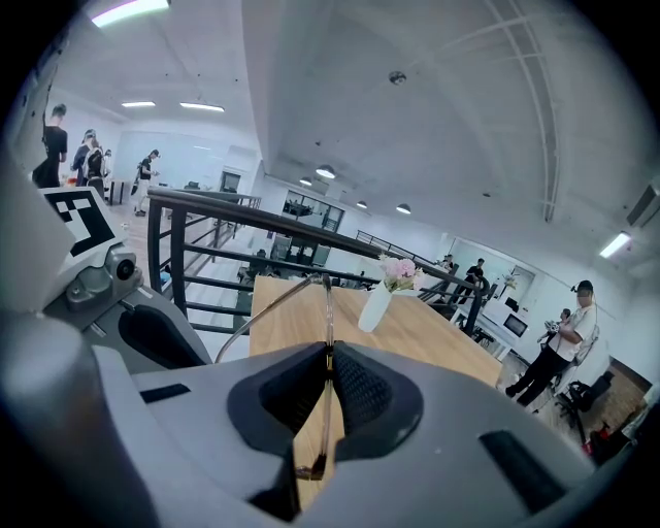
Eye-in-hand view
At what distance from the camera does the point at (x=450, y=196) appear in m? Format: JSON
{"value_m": 4.01}
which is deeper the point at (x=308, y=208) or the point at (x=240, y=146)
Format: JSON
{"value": "point at (x=308, y=208)"}
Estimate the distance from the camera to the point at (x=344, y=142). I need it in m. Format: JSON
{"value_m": 3.30}
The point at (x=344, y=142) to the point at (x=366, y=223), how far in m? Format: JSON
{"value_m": 3.55}
